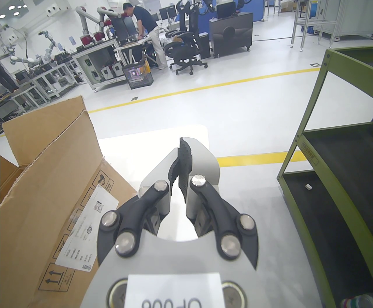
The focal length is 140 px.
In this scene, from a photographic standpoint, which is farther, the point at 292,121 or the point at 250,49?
the point at 250,49

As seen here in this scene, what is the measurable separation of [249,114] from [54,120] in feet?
5.30

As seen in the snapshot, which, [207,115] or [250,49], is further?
[250,49]

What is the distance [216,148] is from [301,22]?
304.1cm

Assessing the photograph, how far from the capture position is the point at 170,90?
2.37 meters

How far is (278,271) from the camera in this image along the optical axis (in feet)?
2.08

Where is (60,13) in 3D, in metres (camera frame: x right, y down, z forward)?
(-3.987, -4.561, 4.051)

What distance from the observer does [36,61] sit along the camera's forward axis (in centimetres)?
353.6

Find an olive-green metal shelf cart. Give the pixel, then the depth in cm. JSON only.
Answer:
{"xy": [320, 145], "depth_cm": 52.3}

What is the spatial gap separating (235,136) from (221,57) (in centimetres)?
258.9

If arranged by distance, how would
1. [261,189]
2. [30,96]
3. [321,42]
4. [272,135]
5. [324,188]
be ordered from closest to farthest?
[324,188]
[261,189]
[272,135]
[321,42]
[30,96]

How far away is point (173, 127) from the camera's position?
1.63 metres

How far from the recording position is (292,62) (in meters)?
2.12

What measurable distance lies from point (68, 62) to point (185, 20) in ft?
13.21

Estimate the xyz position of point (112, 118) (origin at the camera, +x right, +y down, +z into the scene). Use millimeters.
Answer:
(-1055, -477, 2123)

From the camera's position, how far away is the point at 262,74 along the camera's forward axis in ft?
6.80

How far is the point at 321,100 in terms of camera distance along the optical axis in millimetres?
1375

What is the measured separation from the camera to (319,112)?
4.183ft
